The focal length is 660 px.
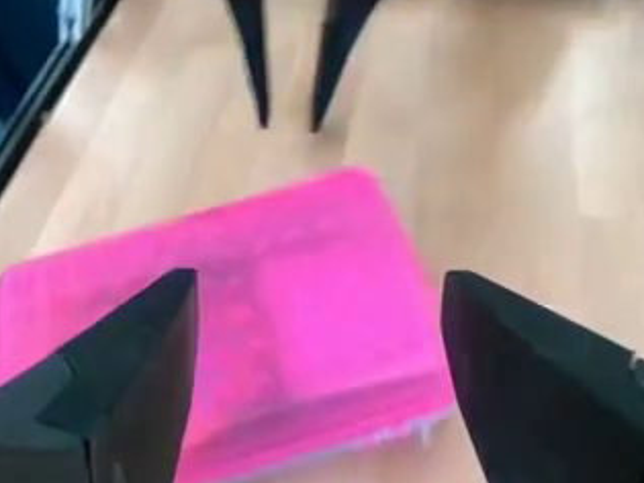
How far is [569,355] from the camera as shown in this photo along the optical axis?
0.081m

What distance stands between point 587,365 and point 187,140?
41.3 cm

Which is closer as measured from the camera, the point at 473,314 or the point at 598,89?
the point at 473,314

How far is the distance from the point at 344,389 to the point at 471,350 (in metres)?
0.200

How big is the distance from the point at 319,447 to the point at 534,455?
0.722ft

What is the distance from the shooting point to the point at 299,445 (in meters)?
0.291

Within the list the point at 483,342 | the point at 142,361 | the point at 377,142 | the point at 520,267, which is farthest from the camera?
the point at 377,142

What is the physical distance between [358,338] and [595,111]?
0.247 metres

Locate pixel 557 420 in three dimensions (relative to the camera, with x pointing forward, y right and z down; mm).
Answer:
(79, 26, 20)

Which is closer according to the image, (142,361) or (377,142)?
(142,361)

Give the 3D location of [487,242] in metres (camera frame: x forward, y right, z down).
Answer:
(0.390, 0.094, 0.000)

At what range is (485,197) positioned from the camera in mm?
409

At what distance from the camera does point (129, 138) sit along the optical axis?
47.0cm

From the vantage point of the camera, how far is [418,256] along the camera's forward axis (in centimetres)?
38.8

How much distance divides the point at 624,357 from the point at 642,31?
474 millimetres

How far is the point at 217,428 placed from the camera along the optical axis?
28.7cm

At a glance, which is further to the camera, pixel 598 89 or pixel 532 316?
pixel 598 89

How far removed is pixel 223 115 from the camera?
0.474 m

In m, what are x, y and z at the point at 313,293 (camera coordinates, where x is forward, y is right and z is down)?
(0.322, -0.005, 0.025)

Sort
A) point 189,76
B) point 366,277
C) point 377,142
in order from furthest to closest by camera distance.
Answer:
point 189,76 → point 377,142 → point 366,277

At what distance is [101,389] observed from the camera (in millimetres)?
67

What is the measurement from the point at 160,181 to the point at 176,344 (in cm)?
36.7

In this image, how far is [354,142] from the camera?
1.461 feet
